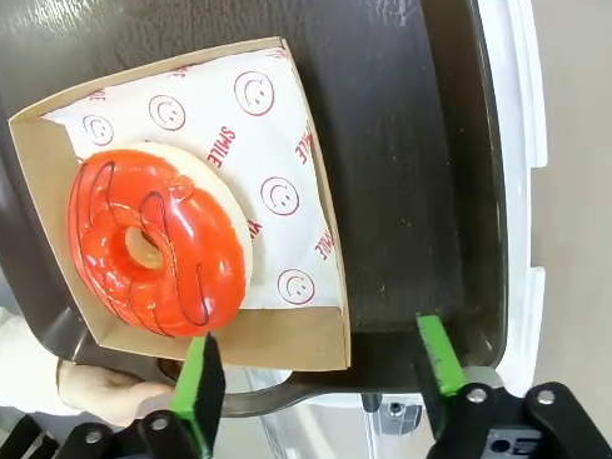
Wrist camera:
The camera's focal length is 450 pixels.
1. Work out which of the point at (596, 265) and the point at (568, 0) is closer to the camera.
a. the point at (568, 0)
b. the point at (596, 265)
a. the point at (568, 0)
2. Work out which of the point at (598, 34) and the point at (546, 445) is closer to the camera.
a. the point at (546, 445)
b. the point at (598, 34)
a. the point at (546, 445)
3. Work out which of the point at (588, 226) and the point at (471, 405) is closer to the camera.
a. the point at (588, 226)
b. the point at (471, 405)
b. the point at (471, 405)
